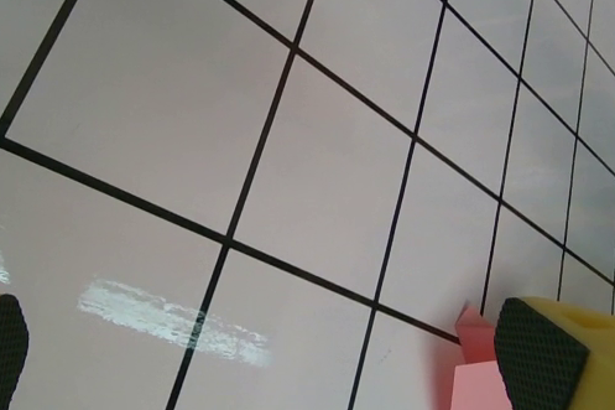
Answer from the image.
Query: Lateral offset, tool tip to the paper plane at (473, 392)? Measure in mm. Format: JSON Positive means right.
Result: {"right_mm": 124}
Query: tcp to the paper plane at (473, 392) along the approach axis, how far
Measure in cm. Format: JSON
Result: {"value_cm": 11.8}
